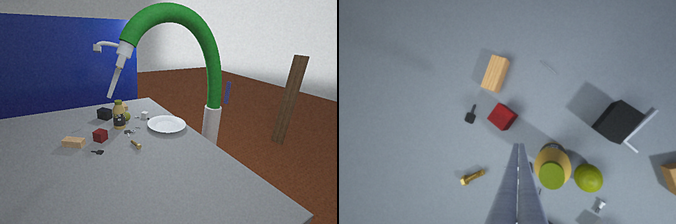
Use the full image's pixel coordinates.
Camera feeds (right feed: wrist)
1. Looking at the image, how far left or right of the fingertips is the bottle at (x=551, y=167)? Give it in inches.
right by 1.5 inches
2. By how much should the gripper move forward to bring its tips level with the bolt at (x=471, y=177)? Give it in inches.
4.5 inches
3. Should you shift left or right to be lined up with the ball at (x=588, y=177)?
right
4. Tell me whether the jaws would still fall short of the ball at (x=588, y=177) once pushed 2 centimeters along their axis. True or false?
true
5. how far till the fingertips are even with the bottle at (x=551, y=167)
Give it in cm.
0.8 centimeters
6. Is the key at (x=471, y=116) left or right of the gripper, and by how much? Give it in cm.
left by 10.8 centimeters
